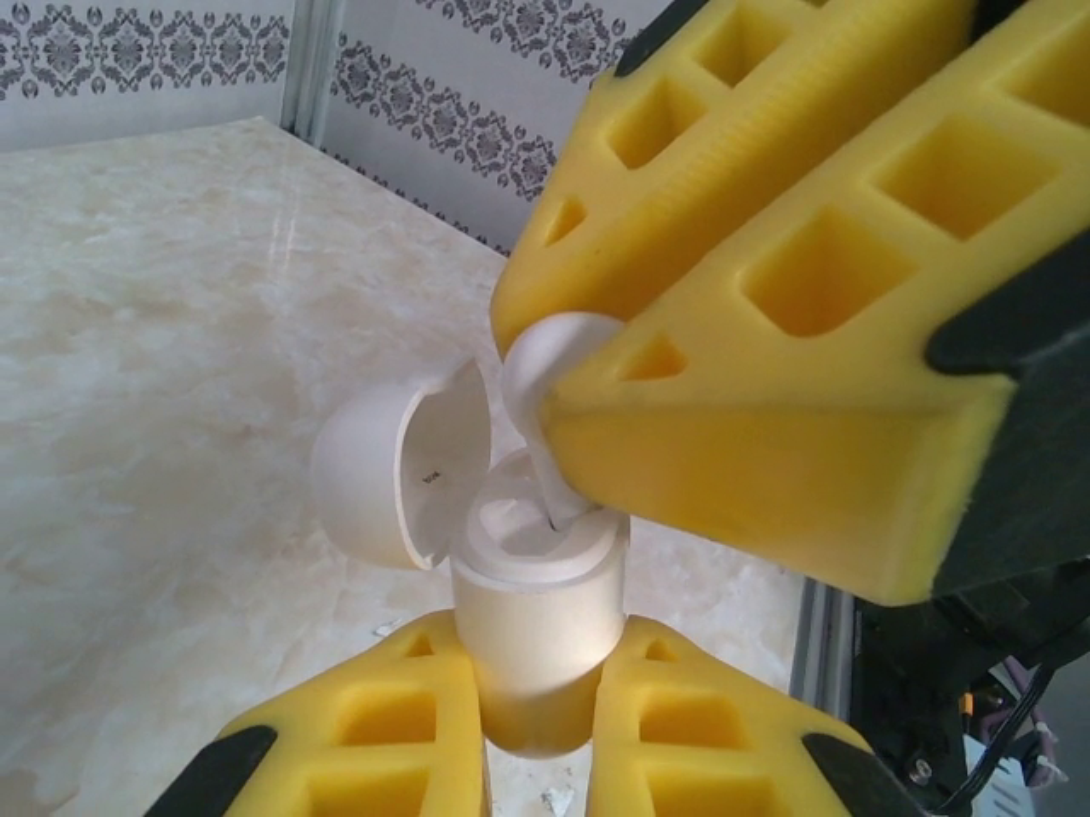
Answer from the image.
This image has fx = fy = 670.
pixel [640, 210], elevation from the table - 28.5 centimeters
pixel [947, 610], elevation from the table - 6.8 centimeters
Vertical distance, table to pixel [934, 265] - 29.6 centimeters
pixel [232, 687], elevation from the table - 0.0 centimeters
